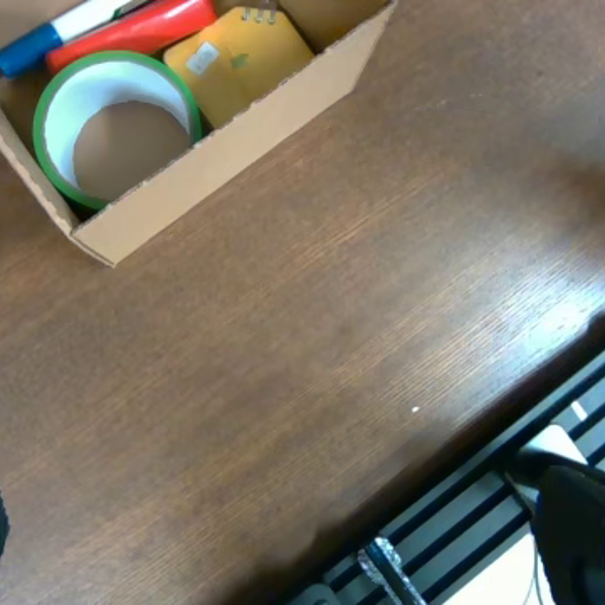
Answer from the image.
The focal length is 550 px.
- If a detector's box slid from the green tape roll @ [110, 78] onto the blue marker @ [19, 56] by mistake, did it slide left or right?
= left
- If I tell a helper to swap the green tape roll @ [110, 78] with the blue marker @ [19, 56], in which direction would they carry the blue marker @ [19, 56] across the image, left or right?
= right
